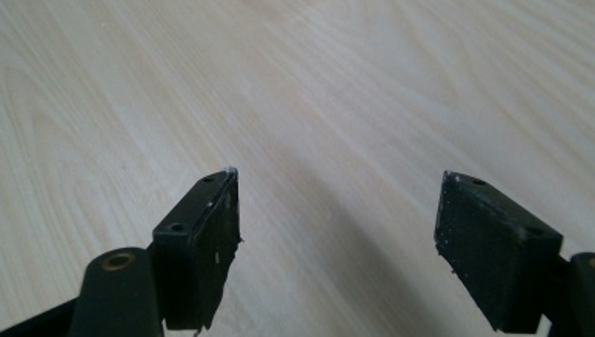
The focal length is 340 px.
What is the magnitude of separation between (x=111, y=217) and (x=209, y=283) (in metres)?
0.114

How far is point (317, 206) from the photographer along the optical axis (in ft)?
0.499

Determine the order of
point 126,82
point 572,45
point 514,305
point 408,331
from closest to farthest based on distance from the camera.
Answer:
1. point 514,305
2. point 408,331
3. point 572,45
4. point 126,82

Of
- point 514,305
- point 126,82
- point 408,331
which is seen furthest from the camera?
point 126,82

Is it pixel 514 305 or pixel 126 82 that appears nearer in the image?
pixel 514 305

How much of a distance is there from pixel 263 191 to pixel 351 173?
4.2cm

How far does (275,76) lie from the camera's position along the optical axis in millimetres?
174

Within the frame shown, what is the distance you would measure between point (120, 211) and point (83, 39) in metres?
0.111

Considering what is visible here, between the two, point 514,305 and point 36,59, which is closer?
point 514,305

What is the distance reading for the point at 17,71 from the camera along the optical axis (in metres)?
0.200

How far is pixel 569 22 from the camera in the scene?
158 millimetres

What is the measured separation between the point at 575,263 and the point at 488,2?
0.505ft

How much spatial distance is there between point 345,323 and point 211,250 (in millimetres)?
85

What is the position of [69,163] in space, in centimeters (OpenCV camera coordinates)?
(-11.9, -0.2, 17.7)

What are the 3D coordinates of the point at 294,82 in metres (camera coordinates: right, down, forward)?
(-0.001, -0.044, 0.171)

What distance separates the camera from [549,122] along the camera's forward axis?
0.147 meters

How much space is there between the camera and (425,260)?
139 millimetres

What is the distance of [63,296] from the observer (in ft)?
0.518

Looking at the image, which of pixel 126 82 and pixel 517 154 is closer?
pixel 517 154

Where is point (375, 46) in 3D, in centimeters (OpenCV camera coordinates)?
(4.0, -6.2, 17.0)

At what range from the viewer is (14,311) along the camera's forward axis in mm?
159

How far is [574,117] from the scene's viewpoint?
14.6cm

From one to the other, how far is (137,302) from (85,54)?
192 millimetres
